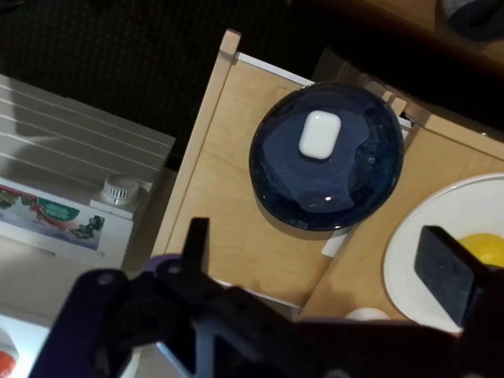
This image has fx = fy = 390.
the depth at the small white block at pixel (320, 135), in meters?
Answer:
0.492
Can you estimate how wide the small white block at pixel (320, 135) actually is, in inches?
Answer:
1.8
